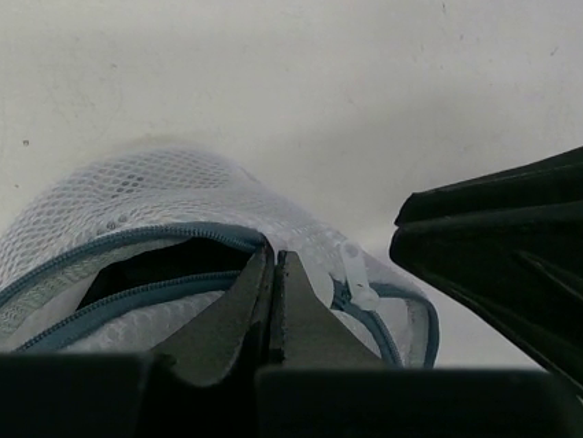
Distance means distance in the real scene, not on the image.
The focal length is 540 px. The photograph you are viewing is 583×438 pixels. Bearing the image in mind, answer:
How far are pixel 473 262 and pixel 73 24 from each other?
251 millimetres

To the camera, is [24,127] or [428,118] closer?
[24,127]

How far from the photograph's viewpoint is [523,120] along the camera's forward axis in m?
0.480

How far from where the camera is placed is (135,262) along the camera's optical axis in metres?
0.179

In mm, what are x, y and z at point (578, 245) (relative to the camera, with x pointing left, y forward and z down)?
(-74, 137, 7)

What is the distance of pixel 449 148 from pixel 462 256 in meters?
0.292

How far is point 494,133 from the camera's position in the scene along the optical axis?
1.496 feet

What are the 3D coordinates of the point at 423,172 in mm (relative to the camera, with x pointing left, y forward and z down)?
(-101, 408, -36)

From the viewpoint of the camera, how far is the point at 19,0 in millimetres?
279

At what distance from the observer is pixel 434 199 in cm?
17.6

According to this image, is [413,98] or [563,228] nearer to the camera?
[563,228]

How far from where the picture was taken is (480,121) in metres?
0.450

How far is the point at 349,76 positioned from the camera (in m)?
0.384

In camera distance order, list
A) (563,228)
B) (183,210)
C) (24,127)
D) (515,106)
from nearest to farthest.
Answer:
(563,228) < (183,210) < (24,127) < (515,106)

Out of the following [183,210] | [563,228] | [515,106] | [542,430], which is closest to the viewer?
[542,430]

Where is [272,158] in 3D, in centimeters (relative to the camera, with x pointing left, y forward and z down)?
(1.2, 34.3, -3.9)

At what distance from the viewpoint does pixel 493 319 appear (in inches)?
6.22

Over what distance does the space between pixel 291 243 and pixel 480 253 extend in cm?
5.8

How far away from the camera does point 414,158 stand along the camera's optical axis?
40.6 centimetres

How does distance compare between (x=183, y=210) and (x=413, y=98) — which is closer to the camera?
(x=183, y=210)

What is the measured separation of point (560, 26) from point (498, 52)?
0.114 meters

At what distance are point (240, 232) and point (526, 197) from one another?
90 mm

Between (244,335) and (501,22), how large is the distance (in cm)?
48.8
